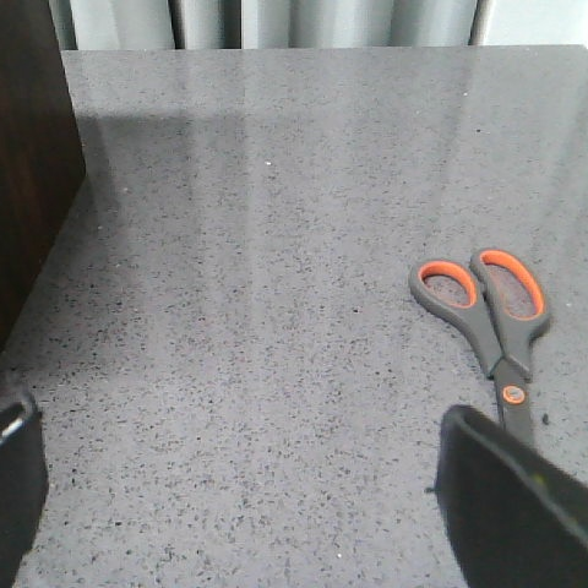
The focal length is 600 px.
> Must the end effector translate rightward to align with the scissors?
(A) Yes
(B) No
A
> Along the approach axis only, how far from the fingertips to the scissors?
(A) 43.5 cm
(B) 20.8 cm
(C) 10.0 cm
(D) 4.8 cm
B
